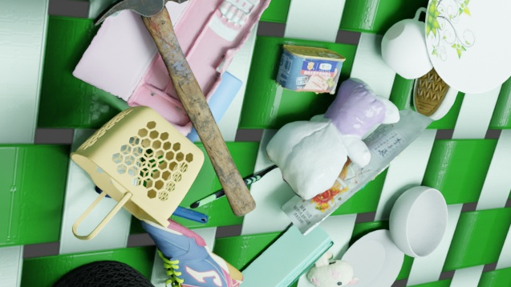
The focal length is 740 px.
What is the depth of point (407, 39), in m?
1.157
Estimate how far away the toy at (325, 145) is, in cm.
113.6
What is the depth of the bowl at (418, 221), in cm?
139.6
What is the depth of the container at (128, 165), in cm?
90.8
